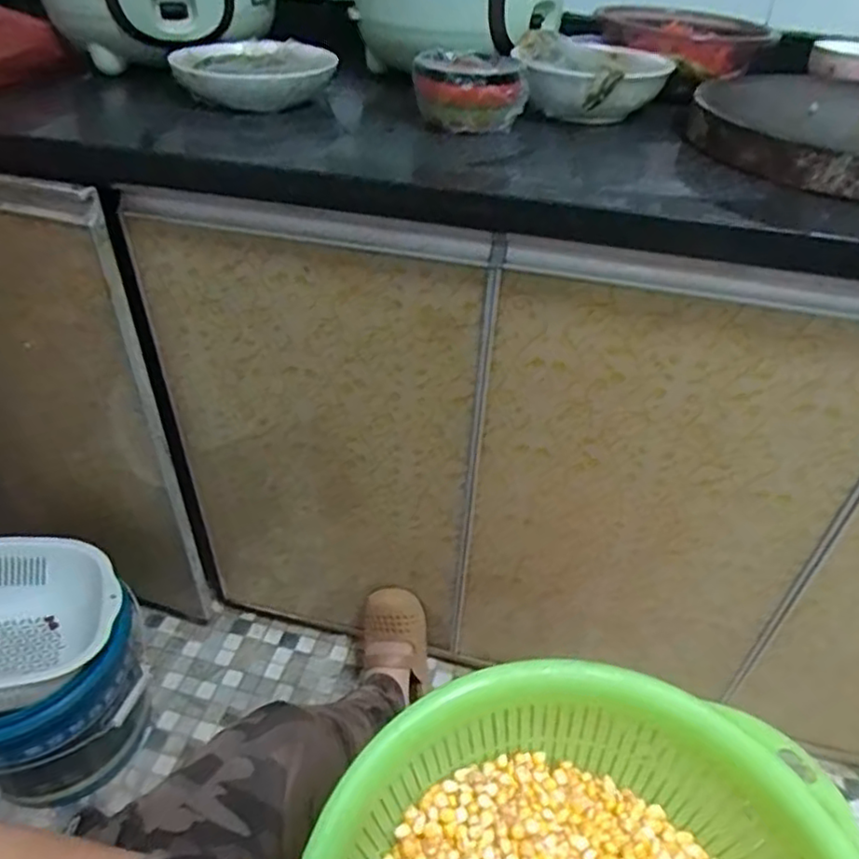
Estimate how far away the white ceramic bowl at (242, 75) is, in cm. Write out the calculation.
Edge pixels: (170, 69), (337, 69)
True size ≈ 19.8 cm
Size in pixels = 337 - 170 = 167 px
Focal length ≈ 660 px
Depth = focal length · true size / size in pixels = 660 · 19.8 / 167 = 78.3 cm
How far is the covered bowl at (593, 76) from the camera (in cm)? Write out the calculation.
Edge pixels: (511, 54), (664, 86)
True size ≈ 17.0 cm
Size in pixels = √((664 - 511)² + (86 - 54)²) = 156 px
Depth = focal length · true size / size in pixels = 660 · 17.0 / 156 = 71.9 cm
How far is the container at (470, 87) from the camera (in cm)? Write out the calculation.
Edge pixels: (414, 91), (528, 91)
True size ≈ 11.9 cm
Size in pixels = 528 - 414 = 114 px
Depth = focal length · true size / size in pixels = 660 · 11.9 / 114 = 68.9 cm
